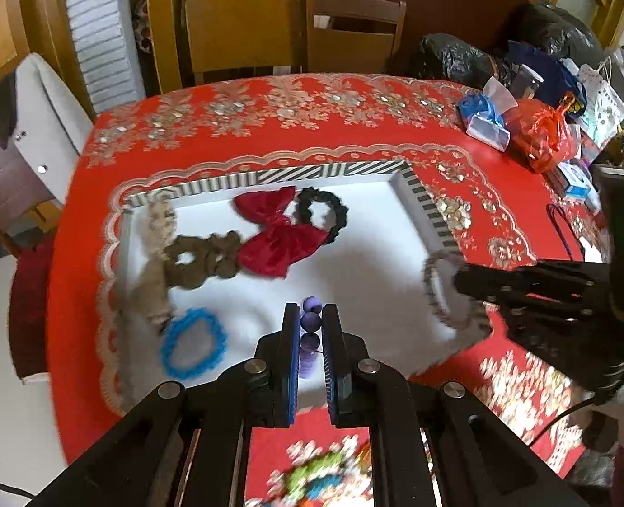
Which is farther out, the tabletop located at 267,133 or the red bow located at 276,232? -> That's the tabletop.
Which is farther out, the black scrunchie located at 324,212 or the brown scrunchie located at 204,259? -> That's the black scrunchie.
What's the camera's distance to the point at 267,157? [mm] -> 343 mm from the camera.
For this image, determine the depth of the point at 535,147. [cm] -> Roughly 40.4 cm.
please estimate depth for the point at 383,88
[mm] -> That's 501 mm.
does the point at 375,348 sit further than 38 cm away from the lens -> nope
